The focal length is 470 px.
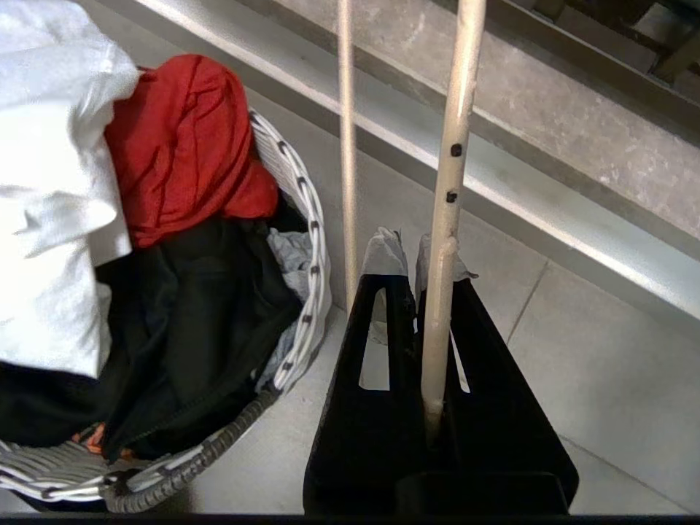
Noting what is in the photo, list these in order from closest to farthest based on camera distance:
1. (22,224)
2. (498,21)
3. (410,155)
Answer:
(22,224) → (498,21) → (410,155)

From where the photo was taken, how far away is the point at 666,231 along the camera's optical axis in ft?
1.522

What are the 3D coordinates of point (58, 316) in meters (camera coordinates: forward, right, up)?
(0.327, -0.197, -0.037)

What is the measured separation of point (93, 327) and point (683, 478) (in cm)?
78.6

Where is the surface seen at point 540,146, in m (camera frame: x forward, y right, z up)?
(0.466, 0.192, 0.117)

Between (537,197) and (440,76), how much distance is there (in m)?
0.225

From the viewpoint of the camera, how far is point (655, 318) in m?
0.690

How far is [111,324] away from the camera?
38.3 centimetres

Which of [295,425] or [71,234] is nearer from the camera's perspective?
[71,234]

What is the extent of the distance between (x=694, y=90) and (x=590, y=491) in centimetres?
54.7

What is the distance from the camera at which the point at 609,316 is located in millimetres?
698

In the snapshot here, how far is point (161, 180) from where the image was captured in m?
0.363

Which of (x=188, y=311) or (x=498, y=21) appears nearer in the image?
(x=188, y=311)

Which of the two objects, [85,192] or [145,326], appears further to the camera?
[145,326]

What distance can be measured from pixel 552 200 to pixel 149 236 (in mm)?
468

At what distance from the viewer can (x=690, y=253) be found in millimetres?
471

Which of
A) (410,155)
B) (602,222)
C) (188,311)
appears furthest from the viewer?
(410,155)

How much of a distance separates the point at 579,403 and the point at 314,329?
510 mm

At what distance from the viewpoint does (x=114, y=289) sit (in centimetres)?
39.6

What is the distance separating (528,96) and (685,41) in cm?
13.6

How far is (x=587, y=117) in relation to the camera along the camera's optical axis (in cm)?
46.7

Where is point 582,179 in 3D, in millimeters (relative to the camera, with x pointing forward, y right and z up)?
(470, 238, 84)

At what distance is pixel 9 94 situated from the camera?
29.6cm
